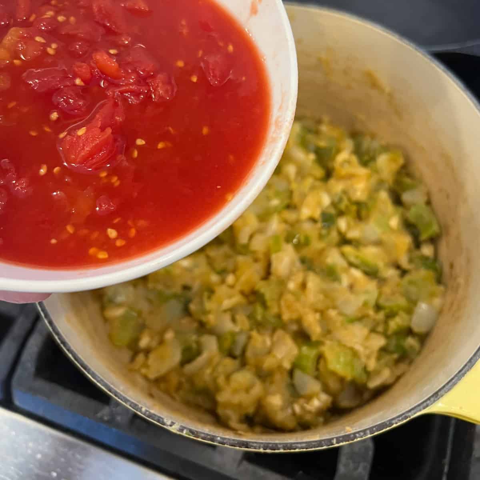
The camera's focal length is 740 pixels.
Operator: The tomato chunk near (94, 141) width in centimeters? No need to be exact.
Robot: 2 cm.
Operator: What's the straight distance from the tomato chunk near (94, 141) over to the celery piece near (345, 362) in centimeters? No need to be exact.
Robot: 16 cm.
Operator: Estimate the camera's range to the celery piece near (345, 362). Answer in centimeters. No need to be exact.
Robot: 34 cm.
